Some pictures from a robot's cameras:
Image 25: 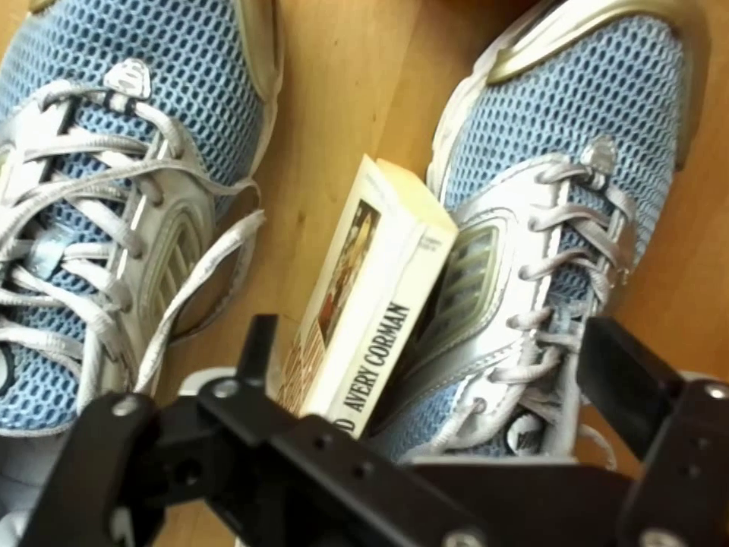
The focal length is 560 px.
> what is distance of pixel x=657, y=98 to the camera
About 20.8 centimetres.
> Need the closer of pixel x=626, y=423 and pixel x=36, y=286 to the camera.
Pixel x=626, y=423.
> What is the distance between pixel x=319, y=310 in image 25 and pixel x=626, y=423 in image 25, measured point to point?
About 13.7 centimetres.
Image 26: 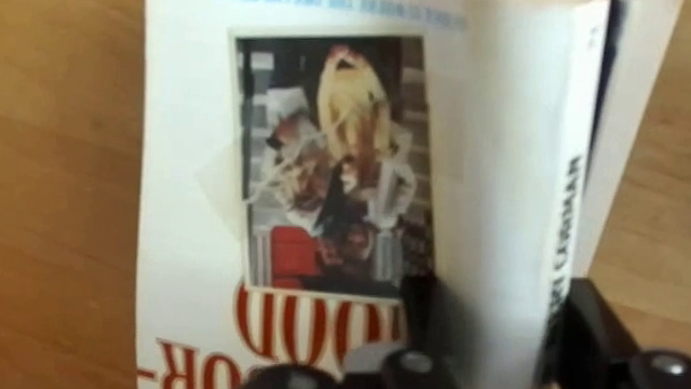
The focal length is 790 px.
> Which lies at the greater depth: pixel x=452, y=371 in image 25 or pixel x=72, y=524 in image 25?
Pixel x=452, y=371 in image 25.
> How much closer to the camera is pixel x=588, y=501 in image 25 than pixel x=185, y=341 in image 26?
10.2 centimetres.
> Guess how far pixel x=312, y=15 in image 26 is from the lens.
About 15.8 centimetres.
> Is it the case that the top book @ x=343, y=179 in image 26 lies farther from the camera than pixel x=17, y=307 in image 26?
No.
